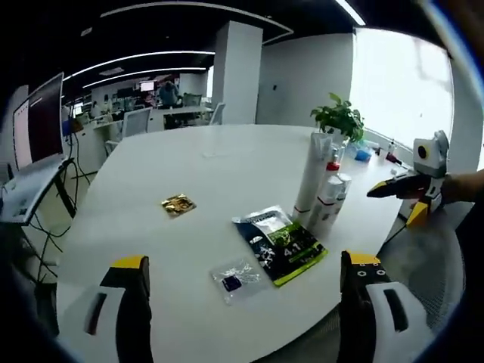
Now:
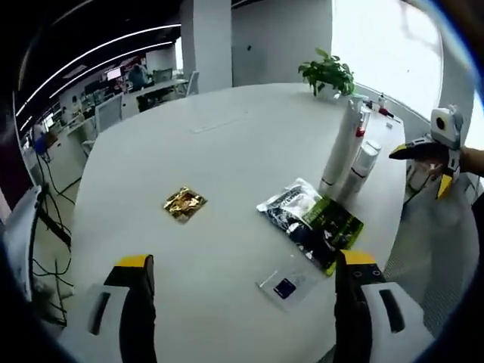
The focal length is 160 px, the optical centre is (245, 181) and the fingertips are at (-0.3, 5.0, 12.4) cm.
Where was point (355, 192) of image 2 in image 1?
[322, 220]
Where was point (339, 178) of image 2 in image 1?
[310, 207]
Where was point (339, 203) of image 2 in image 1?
[307, 229]
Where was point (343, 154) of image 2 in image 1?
[312, 185]
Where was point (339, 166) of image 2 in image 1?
[310, 196]
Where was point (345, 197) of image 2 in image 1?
[313, 223]
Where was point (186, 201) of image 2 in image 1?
[180, 204]
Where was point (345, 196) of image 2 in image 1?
[314, 223]
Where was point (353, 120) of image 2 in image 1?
[319, 154]
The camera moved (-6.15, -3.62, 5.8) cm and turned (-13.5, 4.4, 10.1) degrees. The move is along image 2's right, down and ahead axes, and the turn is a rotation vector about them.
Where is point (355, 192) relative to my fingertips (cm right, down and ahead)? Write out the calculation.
Match in image 1: (322, 220)
Lens distortion: too large to triangulate
Depth by eye: about 21.9 cm
Right of the camera: about 18.2 cm
Down from the camera: about 1.8 cm
From the fingertips = (right, down, depth) - fingertips = (18.2, 1.8, 21.9) - (-0.3, 5.0, 12.4) = (18.5, -3.2, 9.5) cm
If I closed now, would that point be between the fingertips? no
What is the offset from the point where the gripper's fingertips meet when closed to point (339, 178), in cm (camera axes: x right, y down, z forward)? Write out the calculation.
Match in image 1: (310, 207)
Lens distortion: too large to triangulate
Depth by eye: about 24.4 cm
Right of the camera: about 16.3 cm
Down from the camera: about -0.5 cm
From the fingertips = (right, down, depth) - fingertips = (16.3, -0.5, 24.4) - (-0.3, 5.0, 12.4) = (16.6, -5.5, 12.0) cm
If I closed now, would that point be between the fingertips? no
